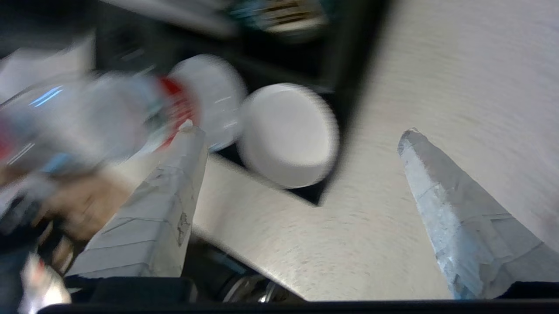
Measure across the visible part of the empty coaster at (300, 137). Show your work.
Physical size ≈ 9.9 cm
Edges: (242, 128), (338, 144)
Size in pixels = √((338 - 242)² + (144 - 128)²) = 97 px
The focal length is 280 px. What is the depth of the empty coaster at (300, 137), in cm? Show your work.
Distance from the camera = focal length · physical size / size in pixels = 280 · 9.9 / 97 = 28.6 cm
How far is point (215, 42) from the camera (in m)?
0.252
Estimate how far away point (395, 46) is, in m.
0.224
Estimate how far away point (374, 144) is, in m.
0.252
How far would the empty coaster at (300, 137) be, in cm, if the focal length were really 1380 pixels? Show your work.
Distance from the camera = focal length · physical size / size in pixels = 1380 · 9.9 / 97 = 140.8 cm
